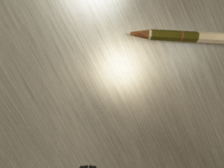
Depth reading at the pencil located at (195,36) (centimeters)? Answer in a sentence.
Looking through the camera, the pencil located at (195,36) is about 17 cm away.
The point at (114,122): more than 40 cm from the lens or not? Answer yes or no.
no
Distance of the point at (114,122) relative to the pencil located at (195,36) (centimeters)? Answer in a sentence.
Measured in 3D, the distance from the pencil located at (195,36) to the point at (114,122) is 11 cm.
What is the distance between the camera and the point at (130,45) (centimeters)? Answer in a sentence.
The camera is separated from the point at (130,45) by 18 cm.
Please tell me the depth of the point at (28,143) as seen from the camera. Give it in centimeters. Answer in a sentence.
The estimated depth of the point at (28,143) from the camera is 19 cm.
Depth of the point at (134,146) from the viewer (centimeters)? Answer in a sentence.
The point at (134,146) lies at roughly 19 cm from the camera.
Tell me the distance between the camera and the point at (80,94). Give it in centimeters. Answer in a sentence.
The distance from the camera to the point at (80,94) comes out to 18 cm.
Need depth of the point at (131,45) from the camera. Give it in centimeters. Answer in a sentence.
The estimated depth of the point at (131,45) from the camera is 18 cm.
